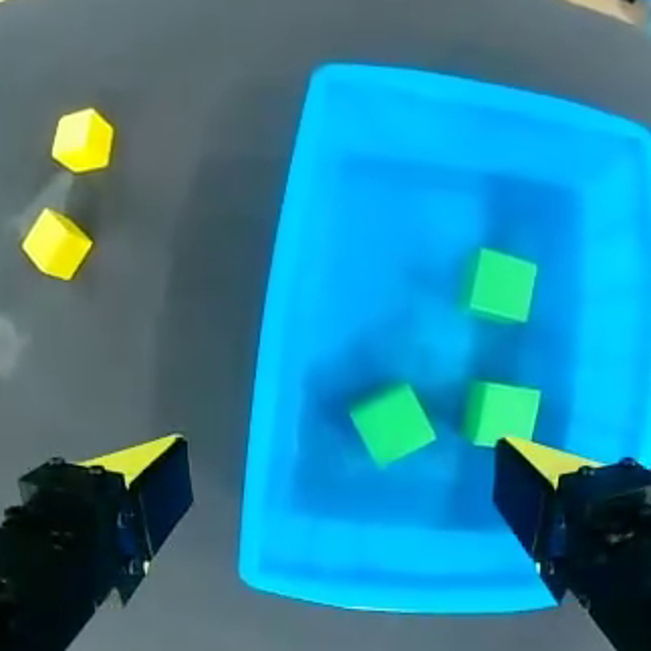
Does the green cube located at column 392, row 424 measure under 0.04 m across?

yes

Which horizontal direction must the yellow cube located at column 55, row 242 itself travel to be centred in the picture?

right

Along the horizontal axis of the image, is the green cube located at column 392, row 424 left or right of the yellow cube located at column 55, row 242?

right

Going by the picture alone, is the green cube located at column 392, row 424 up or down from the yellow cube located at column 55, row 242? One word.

down

